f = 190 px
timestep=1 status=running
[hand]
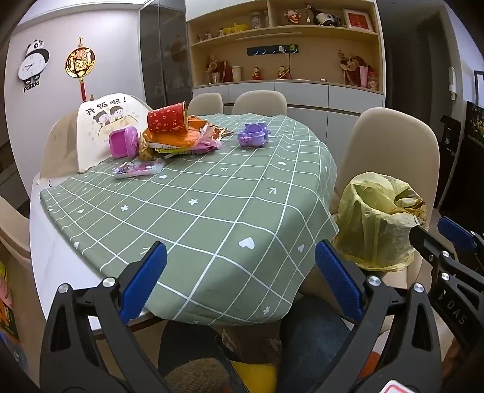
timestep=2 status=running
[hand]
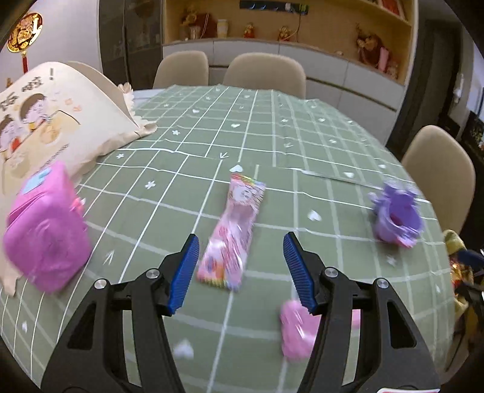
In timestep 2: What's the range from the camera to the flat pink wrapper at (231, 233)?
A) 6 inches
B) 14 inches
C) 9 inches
A) 6 inches
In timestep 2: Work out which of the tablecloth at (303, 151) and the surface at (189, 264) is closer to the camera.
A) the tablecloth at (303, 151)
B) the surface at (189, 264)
B) the surface at (189, 264)
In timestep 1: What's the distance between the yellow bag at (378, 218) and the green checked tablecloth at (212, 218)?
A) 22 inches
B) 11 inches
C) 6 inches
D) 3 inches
B) 11 inches
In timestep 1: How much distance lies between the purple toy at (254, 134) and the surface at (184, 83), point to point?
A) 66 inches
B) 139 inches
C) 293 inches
A) 66 inches
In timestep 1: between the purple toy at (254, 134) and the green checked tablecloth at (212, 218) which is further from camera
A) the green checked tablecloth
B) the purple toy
B) the purple toy
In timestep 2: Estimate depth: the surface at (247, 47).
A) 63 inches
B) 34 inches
B) 34 inches
